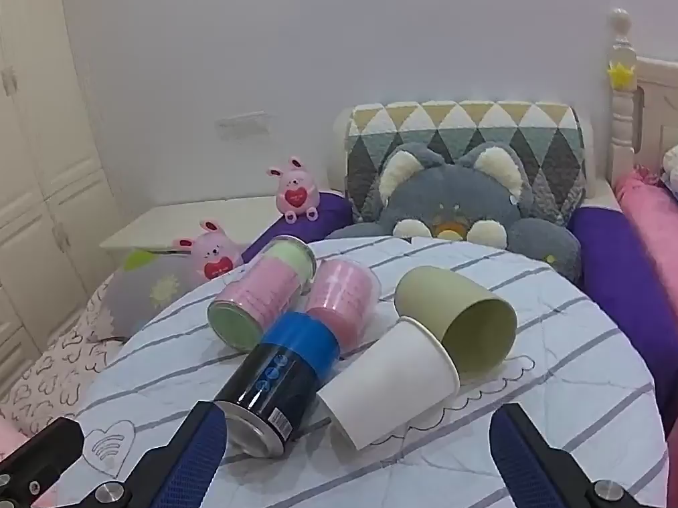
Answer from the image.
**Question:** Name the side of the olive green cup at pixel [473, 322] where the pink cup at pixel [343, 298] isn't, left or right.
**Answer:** right

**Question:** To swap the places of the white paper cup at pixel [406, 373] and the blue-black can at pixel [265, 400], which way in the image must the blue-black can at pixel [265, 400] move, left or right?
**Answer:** right

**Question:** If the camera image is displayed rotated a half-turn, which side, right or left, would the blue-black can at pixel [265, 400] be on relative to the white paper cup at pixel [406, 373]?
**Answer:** right

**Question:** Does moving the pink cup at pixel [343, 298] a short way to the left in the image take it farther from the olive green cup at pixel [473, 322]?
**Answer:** yes

